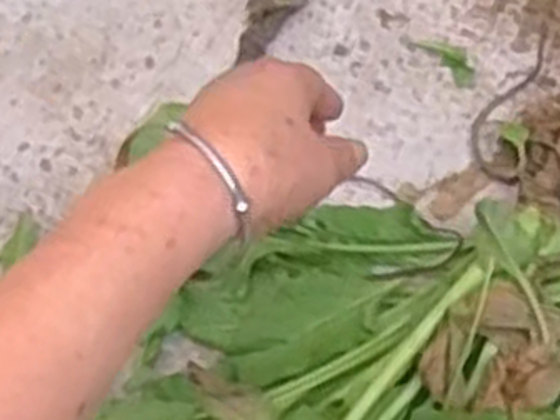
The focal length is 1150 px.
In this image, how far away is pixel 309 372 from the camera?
72.3cm

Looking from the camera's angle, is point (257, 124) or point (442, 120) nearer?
point (257, 124)

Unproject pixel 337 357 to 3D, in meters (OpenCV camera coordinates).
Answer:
(0.036, 0.091, 0.723)

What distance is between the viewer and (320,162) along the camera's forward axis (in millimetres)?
459

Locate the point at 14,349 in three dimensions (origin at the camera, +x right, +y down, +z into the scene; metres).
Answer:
(-0.080, 0.042, 0.355)

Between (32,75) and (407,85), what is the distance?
259 mm

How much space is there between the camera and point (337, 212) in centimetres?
76.0

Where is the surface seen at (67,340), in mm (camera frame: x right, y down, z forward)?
(-66, 40, 366)

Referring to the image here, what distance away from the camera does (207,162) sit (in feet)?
1.388

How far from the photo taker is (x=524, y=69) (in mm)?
771

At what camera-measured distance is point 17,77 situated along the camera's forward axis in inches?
31.52

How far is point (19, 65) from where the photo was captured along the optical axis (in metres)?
0.802

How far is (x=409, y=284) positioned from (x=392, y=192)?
0.208 feet

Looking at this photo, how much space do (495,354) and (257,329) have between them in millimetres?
155

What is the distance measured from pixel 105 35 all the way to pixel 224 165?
404 millimetres

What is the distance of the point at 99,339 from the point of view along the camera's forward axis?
37.5 cm

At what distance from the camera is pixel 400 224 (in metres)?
0.746

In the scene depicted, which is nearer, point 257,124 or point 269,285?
point 257,124

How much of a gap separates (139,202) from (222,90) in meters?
0.086

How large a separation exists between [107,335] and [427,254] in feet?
1.295
